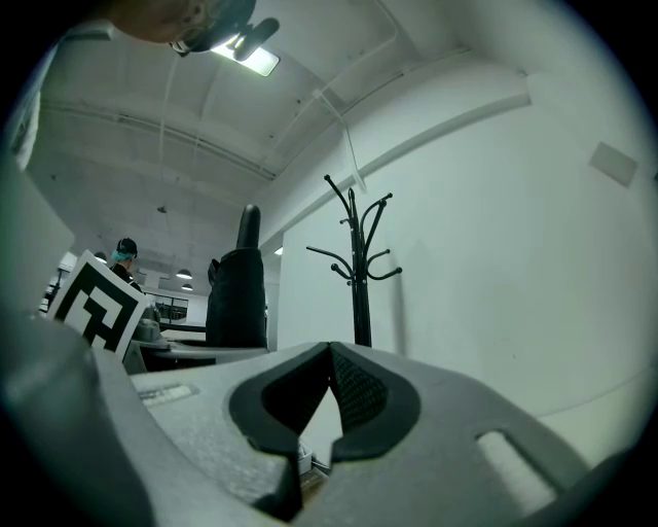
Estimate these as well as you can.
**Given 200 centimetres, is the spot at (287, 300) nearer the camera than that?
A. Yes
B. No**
A

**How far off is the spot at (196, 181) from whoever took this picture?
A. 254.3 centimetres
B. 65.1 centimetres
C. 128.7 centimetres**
A

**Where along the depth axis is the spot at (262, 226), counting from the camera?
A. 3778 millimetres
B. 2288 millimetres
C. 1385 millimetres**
B

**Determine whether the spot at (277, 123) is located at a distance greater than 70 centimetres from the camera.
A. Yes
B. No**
A

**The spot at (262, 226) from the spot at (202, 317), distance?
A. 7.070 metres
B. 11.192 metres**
A

